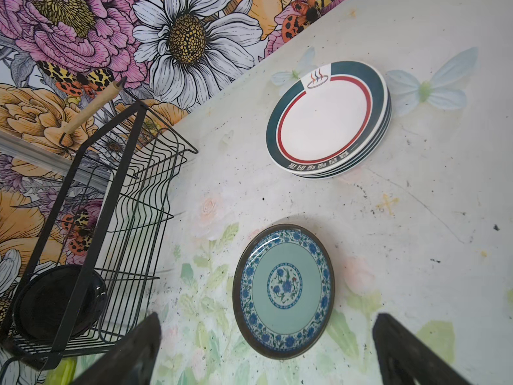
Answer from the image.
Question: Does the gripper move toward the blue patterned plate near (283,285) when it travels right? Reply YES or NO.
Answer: YES

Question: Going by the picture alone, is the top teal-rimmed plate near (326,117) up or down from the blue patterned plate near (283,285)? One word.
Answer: up

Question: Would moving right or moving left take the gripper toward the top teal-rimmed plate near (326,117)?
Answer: right

